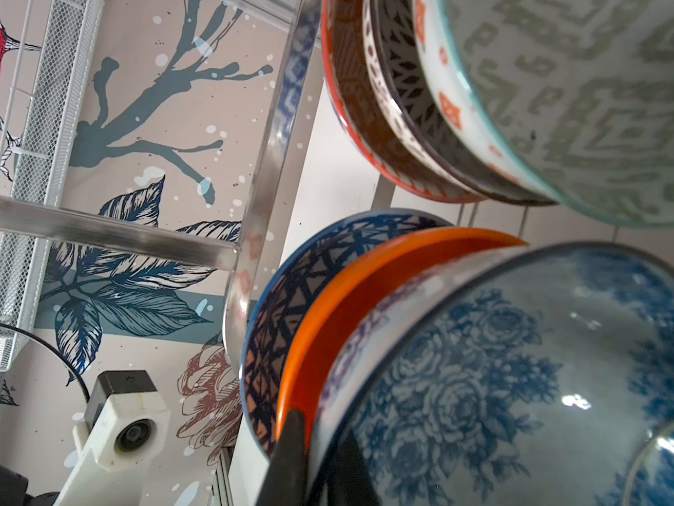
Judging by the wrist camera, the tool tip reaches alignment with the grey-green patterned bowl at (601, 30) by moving up.
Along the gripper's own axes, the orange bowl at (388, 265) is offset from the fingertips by 2.3 cm to the right, 3.1 cm up and 2.6 cm forward.
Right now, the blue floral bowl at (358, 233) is 6.3 cm from the gripper tips.
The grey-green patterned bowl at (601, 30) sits 12.2 cm from the camera.
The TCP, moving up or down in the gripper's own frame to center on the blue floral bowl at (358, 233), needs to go 2.6 cm up.
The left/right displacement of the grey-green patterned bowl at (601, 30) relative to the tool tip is 10.2 cm to the right.
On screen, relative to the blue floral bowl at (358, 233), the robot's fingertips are lower.
